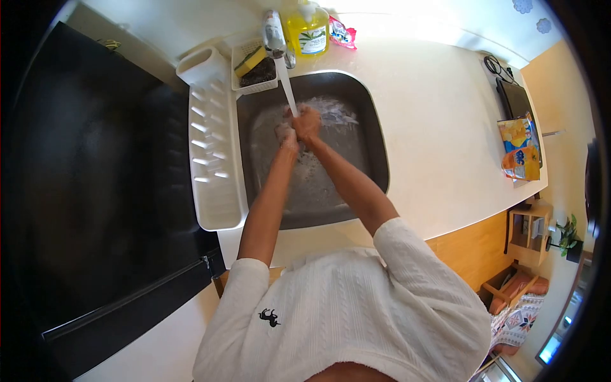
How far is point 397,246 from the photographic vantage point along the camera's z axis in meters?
0.227

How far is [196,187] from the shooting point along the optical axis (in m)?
0.450

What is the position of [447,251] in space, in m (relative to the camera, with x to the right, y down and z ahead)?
(1.102, 0.477, 1.108)

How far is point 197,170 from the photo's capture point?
0.459m

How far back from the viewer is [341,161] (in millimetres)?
371

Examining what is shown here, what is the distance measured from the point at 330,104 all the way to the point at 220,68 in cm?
30.5

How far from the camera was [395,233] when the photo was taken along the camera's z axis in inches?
9.60

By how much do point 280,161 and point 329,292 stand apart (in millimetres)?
278

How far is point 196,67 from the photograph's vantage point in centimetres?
37.9

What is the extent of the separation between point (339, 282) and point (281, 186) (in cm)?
22.5

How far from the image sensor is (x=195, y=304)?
32.9cm

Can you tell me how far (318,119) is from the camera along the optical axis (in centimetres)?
45.8

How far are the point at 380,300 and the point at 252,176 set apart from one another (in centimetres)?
52.9

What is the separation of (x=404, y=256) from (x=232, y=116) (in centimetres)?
46.6

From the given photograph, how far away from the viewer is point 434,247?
1129 millimetres

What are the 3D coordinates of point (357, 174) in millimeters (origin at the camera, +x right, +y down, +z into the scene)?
(102, -25, 341)

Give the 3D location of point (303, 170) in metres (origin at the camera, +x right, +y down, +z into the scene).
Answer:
(0.010, -0.056, 0.645)
